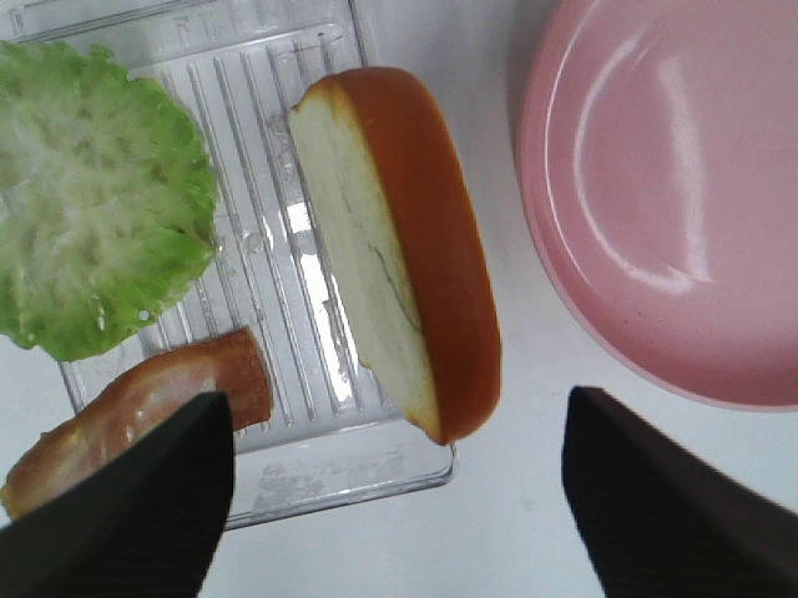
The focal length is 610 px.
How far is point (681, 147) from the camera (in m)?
0.256
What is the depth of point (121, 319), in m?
0.244
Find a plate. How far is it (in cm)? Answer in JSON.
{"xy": [657, 136], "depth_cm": 25.5}
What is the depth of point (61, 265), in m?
0.225
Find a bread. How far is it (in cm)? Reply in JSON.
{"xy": [378, 158], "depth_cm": 13.2}
